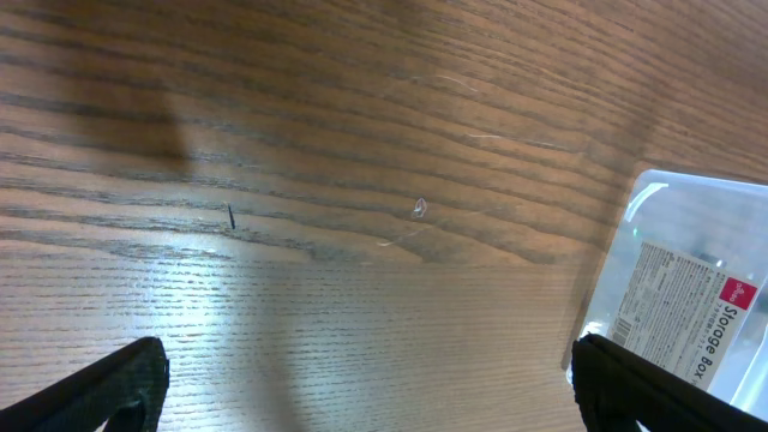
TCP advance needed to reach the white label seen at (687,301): 9.2 cm
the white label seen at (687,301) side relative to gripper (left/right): right
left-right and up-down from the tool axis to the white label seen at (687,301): right: 15.9 cm, down: 5.7 cm
